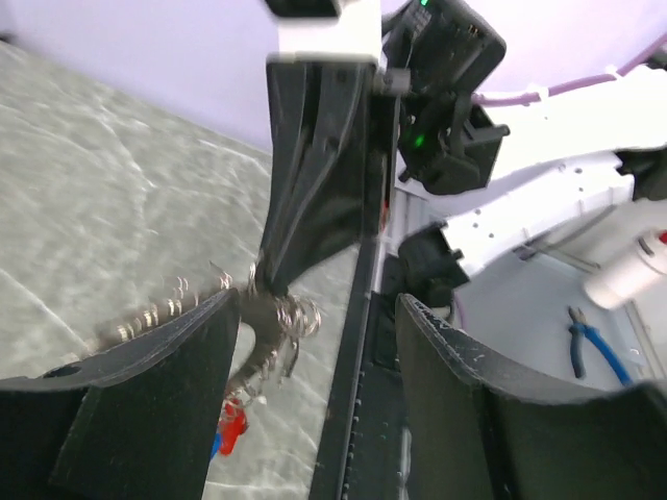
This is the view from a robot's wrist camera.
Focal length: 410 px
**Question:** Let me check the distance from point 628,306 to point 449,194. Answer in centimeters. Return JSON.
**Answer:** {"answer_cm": 72.2}

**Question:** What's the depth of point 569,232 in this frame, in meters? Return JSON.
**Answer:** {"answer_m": 0.775}

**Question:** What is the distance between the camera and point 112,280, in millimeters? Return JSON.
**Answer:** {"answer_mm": 473}

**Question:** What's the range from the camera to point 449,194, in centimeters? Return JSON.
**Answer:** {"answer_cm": 34.1}

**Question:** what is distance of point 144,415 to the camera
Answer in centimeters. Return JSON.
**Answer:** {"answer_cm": 7.7}

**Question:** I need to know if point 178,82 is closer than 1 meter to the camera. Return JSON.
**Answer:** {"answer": true}

